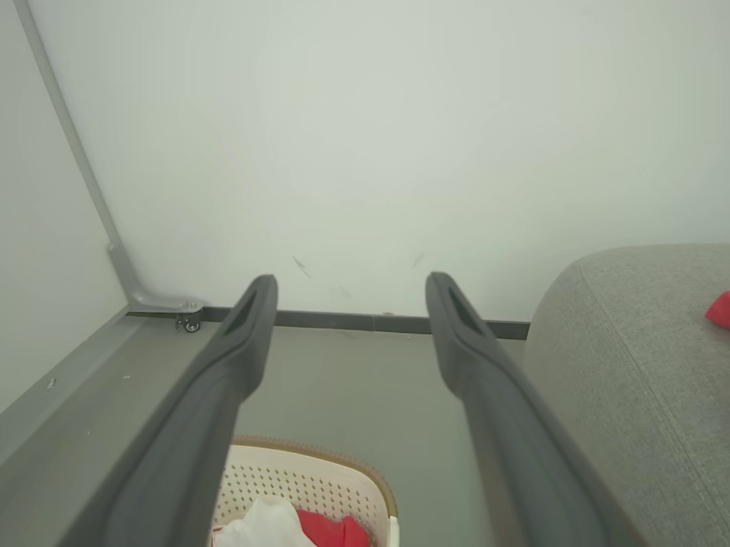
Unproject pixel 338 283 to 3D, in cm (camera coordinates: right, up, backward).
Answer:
(-6.3, -2.4, -87.9)

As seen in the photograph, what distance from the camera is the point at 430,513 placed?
563mm

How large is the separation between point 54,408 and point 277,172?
2.327ft

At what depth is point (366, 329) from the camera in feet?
3.030

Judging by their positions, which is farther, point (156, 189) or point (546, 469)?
point (156, 189)

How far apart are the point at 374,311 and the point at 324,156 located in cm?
37.3

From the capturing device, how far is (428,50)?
614 millimetres

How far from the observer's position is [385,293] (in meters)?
0.869

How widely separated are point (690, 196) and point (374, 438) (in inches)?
26.36

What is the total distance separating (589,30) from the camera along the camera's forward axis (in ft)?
1.856

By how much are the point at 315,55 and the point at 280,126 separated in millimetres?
142

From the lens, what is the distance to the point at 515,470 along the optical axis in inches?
2.59

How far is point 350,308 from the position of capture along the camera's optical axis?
35.78 inches

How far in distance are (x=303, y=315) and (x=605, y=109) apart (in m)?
0.716

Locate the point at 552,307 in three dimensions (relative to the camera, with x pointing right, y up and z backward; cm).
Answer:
(24.0, -4.4, -51.1)

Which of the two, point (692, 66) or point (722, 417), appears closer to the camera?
point (722, 417)

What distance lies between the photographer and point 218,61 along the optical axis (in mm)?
674

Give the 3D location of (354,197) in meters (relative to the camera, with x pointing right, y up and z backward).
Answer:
(-0.021, 0.152, -0.765)

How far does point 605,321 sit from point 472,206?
38.0cm

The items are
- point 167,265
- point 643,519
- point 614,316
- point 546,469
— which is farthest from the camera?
point 167,265

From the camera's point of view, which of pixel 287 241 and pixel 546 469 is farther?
pixel 287 241

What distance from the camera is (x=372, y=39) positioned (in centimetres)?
61.8

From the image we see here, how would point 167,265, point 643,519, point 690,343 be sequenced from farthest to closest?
point 167,265 → point 690,343 → point 643,519
